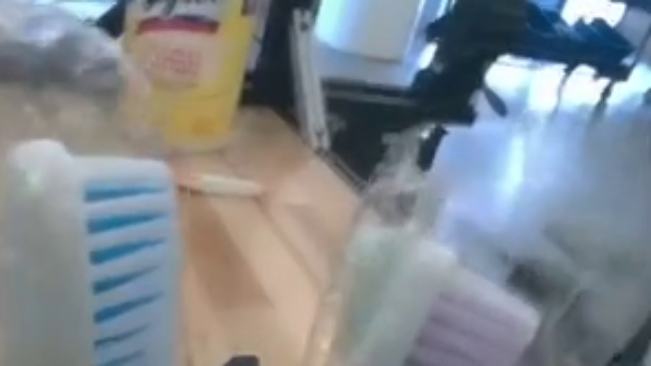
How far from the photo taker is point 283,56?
761 mm

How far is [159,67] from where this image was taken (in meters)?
0.58

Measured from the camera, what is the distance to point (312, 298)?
0.45 m

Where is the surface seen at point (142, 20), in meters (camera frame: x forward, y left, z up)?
(0.572, 0.145, 0.127)

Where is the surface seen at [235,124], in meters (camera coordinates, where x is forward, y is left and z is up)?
(0.710, 0.090, 0.056)

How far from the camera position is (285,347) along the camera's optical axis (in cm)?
39.5

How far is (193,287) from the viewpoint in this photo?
0.43 metres

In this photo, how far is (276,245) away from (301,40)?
1.005 ft

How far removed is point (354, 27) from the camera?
467.8cm

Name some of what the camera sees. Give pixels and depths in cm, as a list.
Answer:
- tub (193, 9): 56.1 cm

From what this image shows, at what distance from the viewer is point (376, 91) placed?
2.884 feet

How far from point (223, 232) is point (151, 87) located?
157 mm

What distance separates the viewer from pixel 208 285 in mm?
433

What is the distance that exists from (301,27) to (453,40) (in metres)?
0.21

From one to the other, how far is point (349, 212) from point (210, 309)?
0.669 ft
